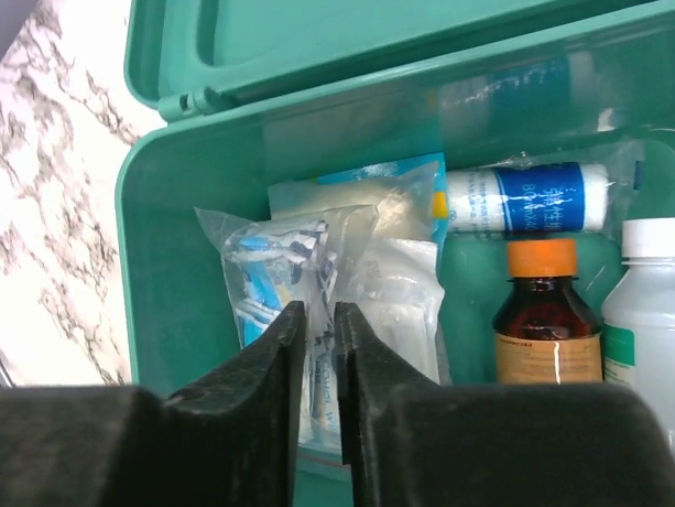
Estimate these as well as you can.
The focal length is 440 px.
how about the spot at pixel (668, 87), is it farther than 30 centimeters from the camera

No.

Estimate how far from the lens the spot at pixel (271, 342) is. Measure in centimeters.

It's 10.3 centimeters away.

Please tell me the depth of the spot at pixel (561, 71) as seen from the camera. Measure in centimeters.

The depth is 12.4 centimeters.

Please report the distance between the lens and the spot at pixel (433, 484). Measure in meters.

Roughly 0.030 meters from the viewpoint.

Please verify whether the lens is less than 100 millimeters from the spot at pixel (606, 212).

No.

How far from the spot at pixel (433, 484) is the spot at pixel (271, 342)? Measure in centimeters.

They're about 7.7 centimeters apart.

